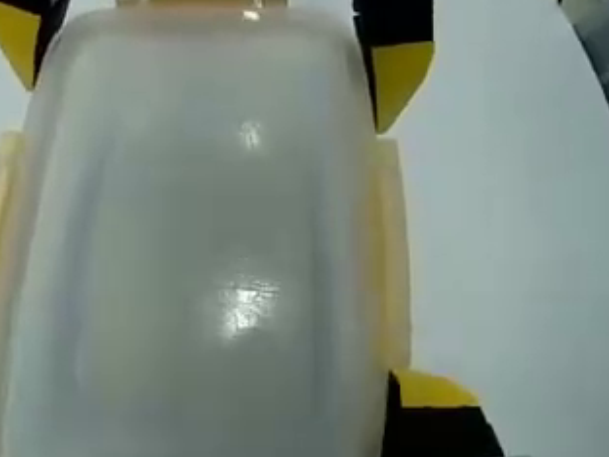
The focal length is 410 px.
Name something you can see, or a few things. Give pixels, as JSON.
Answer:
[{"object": "clear plastic food container", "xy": [192, 284]}]

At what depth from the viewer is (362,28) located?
0.108m

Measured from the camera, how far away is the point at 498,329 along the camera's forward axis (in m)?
0.183

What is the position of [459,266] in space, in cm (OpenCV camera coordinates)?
(7.5, 1.9, 18.8)

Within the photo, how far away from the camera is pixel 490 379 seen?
17.4 centimetres

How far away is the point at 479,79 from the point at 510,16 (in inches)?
3.45

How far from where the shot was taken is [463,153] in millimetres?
207

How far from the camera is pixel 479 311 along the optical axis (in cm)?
18.3

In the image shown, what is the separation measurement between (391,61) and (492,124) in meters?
0.134

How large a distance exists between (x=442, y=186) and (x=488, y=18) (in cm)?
14.9

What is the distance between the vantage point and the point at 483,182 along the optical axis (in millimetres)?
204

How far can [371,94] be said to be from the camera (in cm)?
12.8

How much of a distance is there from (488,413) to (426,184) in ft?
0.375

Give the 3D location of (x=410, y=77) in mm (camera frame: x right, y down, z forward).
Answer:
(35, -44, 119)

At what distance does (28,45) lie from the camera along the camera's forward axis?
98mm
